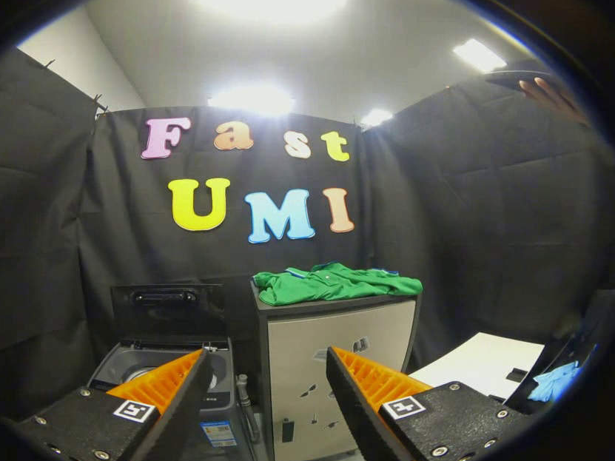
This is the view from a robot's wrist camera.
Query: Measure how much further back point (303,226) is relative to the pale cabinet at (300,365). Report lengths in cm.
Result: 86.6
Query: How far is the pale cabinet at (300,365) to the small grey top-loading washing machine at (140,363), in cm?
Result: 46.9
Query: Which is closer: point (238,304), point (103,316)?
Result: point (103,316)
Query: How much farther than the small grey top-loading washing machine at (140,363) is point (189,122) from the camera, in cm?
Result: 70.5
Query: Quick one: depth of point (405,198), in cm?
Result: 134.9
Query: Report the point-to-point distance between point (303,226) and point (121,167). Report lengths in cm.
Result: 106.0
